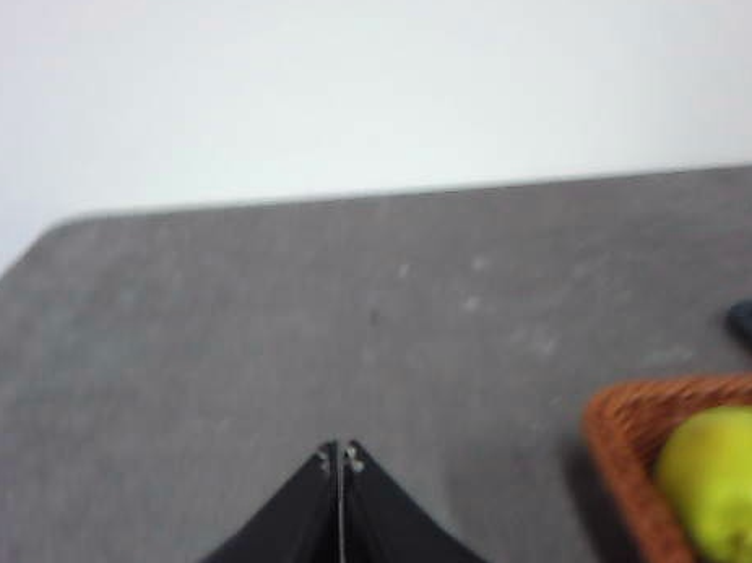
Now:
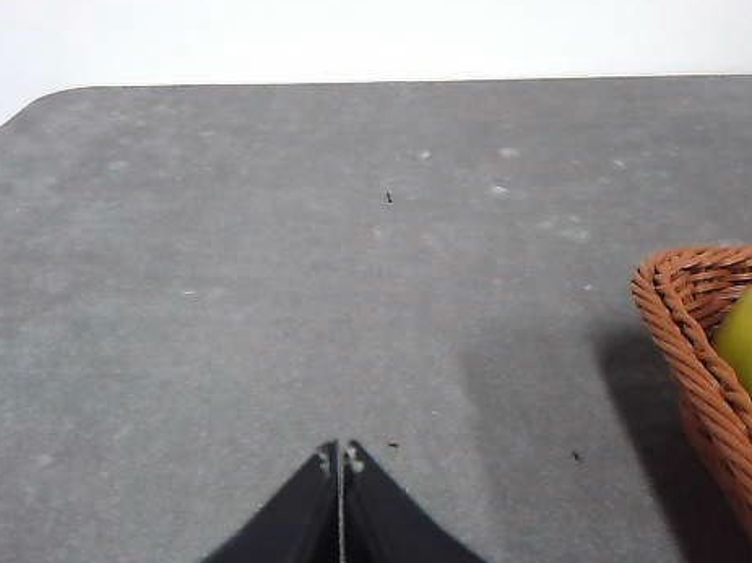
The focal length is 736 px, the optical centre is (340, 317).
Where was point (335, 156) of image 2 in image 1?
[324, 275]
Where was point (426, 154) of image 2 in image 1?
[405, 270]
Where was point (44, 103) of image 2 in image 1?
[55, 231]
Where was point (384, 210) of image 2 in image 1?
[369, 330]
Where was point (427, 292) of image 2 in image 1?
[413, 414]
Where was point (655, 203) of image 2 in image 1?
[613, 311]
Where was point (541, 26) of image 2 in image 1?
[504, 139]
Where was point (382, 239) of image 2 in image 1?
[370, 360]
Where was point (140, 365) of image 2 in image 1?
[161, 502]
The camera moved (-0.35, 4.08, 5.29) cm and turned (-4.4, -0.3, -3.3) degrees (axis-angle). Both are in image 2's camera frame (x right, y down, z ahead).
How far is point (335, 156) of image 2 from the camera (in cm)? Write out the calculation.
Same point in image 1: (324, 275)
Lens distortion: small
With the camera's turn undone = (324, 275) rotated by (4.4, 0.3, 3.3) degrees = (332, 217)
Disparity in y = 217 - 156 = 61 px
Pixels from centre = 217 - 317 = -100 px
Depth = (focal length × move down - pixels from centre × move ahead) / disparity = (736 × 4.08 - (-100) × 5.29) / 61 = (3002.88 - (-529)) / 61 = 3531.88 / 61 = 57.9 cm
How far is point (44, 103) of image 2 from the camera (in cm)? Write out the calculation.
Same point in image 1: (55, 231)
Lens distortion: small
With the camera's turn undone = (55, 231) rotated by (4.4, 0.3, 3.3) degrees = (63, 157)
Disparity in y = 157 - 103 = 54 px
Pixels from centre = 157 - 317 = -160 px
Depth = (focal length × move down - pixels from centre × move ahead) / disparity = (736 × 4.08 - (-160) × 5.29) / 54 = (3002.88 - (-846.4)) / 54 = 3849.28 / 54 = 71.3 cm
